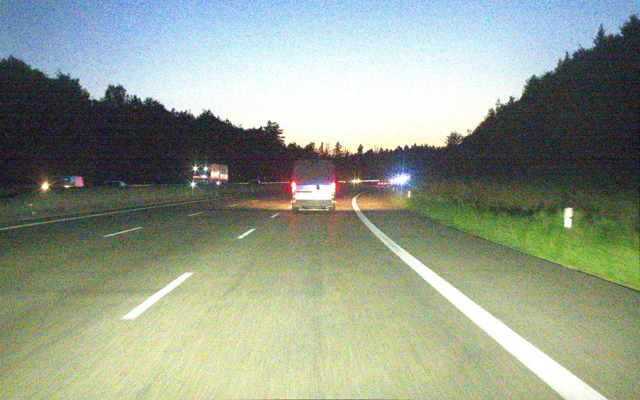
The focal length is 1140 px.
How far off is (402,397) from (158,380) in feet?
6.23

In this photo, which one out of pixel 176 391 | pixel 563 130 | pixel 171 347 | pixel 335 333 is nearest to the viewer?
pixel 176 391

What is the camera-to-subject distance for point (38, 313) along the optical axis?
510 inches

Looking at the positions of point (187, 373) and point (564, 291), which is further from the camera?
point (564, 291)

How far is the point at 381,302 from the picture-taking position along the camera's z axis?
14.5 meters

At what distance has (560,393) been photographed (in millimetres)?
8331

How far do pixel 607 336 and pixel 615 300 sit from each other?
12.2 ft

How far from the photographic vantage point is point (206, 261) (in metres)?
21.2

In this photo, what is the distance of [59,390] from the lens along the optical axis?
830cm

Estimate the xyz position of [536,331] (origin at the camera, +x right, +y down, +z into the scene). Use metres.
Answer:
(2.28, 1.40, 11.93)

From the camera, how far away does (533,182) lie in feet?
173

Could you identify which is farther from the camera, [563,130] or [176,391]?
[563,130]

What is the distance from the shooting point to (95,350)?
33.6 ft

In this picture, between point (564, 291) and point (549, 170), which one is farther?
point (549, 170)

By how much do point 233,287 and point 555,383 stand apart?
801 cm

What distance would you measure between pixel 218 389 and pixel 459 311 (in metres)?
5.68

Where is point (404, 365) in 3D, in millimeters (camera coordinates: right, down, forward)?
(727, 1405, 9546)

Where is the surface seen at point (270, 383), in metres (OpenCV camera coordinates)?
(-0.36, 1.41, 8.67)

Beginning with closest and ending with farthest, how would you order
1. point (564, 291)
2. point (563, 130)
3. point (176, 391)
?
point (176, 391), point (564, 291), point (563, 130)

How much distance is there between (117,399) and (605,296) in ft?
30.6

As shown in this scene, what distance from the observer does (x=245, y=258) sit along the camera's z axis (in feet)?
73.3

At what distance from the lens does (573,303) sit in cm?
1464

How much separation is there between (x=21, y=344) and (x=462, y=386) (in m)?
4.33
